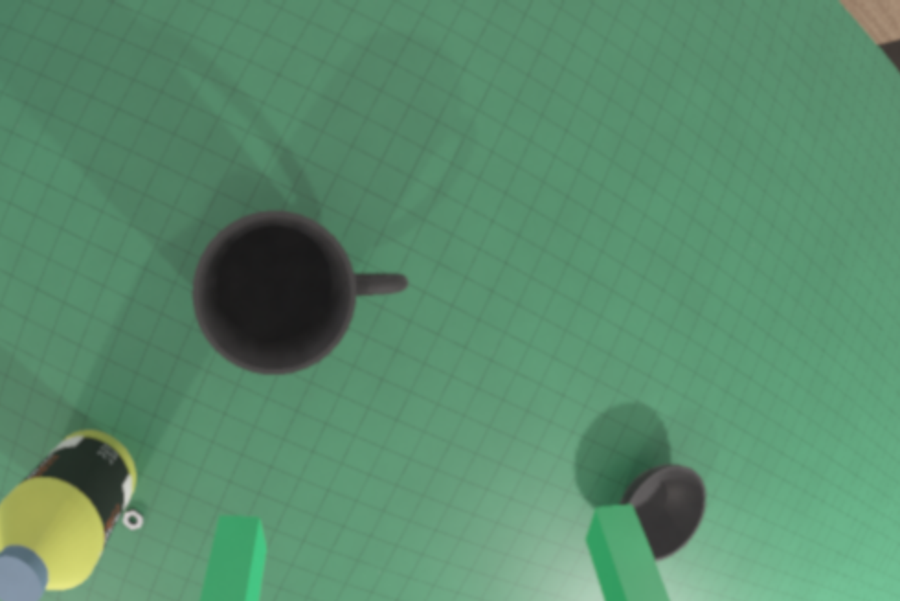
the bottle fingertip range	10 inches
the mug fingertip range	12 inches
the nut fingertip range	14 inches
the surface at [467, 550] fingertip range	15 inches
